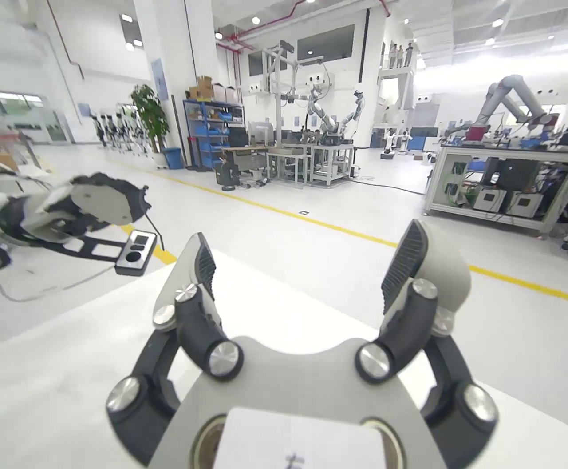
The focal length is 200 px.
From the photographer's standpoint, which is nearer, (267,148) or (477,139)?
(477,139)

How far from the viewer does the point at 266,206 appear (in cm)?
295.1

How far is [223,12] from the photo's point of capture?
5.094m

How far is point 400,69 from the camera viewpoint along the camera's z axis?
5.330 m

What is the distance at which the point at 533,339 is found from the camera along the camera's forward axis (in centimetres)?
111.2

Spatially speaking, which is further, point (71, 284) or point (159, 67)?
point (159, 67)

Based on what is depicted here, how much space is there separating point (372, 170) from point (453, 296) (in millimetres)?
5760

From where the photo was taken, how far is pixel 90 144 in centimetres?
552.5

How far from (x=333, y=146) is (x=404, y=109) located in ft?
11.487

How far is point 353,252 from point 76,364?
5.975 feet

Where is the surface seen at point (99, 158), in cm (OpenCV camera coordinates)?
(-515.3, -154.7, 505.2)

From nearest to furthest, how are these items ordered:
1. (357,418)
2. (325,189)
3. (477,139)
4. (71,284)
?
(357,418), (71,284), (477,139), (325,189)

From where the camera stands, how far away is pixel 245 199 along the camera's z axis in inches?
126.70

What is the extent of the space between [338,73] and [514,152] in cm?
492.2

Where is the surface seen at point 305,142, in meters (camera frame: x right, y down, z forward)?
(0.103, -1.604, 4.139)

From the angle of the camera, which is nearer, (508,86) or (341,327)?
(341,327)

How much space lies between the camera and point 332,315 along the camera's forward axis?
1.523ft

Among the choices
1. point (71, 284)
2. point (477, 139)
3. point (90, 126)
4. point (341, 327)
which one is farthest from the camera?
point (90, 126)

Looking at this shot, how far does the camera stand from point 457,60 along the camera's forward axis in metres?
4.935

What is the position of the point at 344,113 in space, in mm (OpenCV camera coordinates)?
(1204, -2972, 5507)

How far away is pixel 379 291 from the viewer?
1.466 m

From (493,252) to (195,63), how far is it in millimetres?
6207

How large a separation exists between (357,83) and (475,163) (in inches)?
166.36
